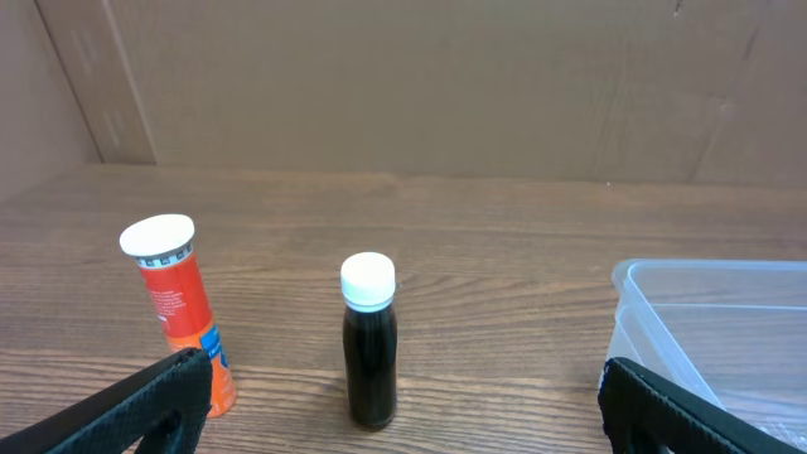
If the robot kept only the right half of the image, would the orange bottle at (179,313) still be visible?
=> no
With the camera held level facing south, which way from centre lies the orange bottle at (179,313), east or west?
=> east
